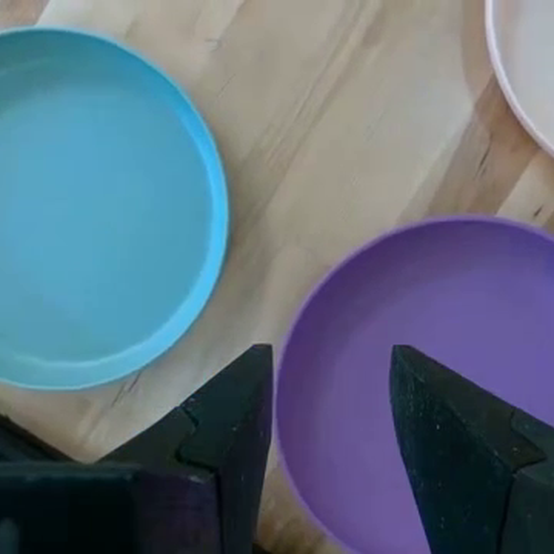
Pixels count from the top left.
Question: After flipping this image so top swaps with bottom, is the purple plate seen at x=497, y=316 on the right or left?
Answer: Right

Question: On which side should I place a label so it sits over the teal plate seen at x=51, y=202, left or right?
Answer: Left

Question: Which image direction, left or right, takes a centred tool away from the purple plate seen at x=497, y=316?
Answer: Left

